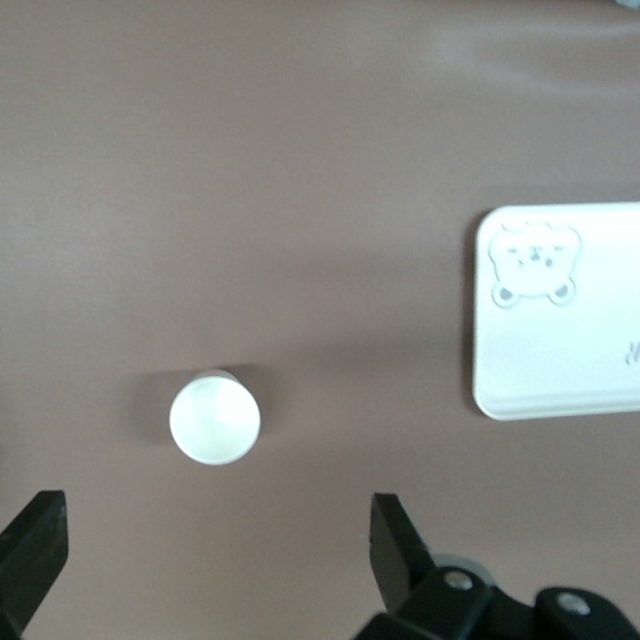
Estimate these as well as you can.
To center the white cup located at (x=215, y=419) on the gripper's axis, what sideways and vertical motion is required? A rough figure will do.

left: 2 centimeters, down: 4 centimeters

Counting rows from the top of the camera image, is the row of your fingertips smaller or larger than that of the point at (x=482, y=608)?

smaller

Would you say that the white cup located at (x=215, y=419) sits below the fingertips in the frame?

no

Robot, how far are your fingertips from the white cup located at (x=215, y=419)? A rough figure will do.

28 centimeters

